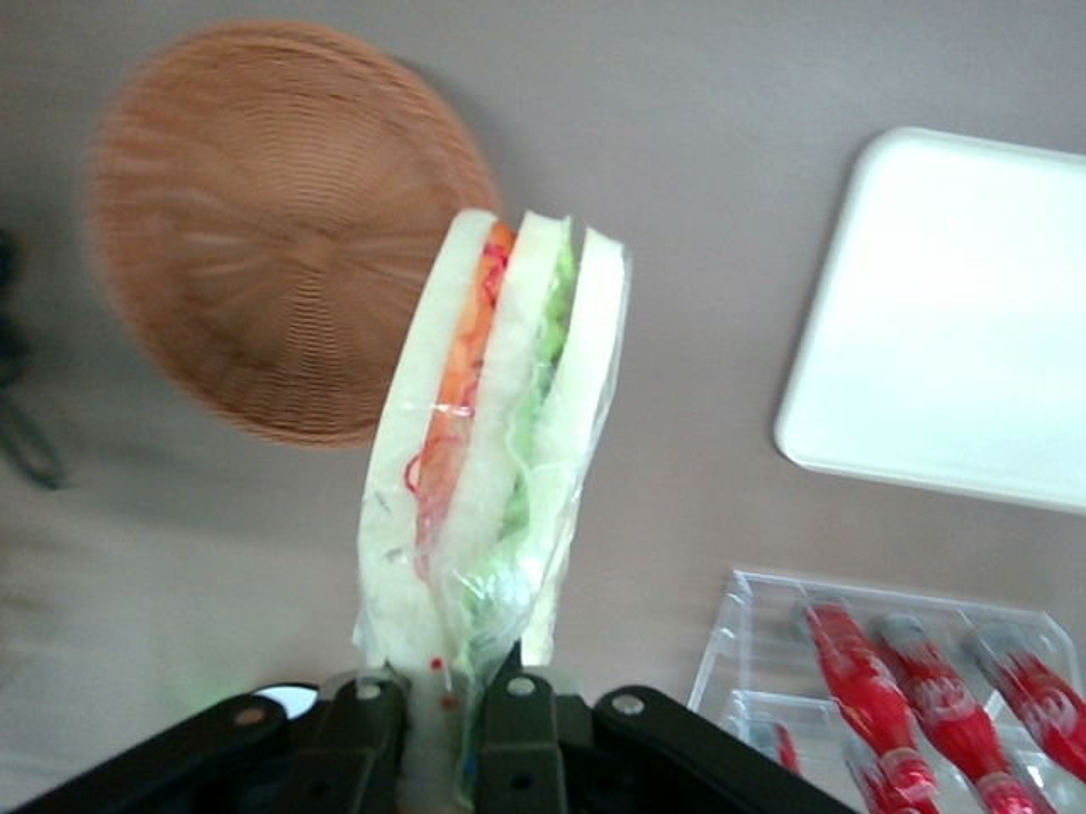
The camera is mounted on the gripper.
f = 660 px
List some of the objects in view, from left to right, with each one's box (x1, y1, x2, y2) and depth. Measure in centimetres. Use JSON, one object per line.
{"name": "round wicker basket", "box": [88, 20, 497, 446], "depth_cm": 49.1}
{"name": "clear plastic container", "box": [689, 571, 1086, 814], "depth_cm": 65.3}
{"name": "white plastic tray", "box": [775, 129, 1086, 512], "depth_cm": 52.2}
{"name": "red bottle", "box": [801, 599, 935, 806], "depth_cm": 49.5}
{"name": "red bottle", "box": [876, 614, 1037, 814], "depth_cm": 48.3}
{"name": "red bottle", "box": [966, 622, 1086, 782], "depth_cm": 49.3}

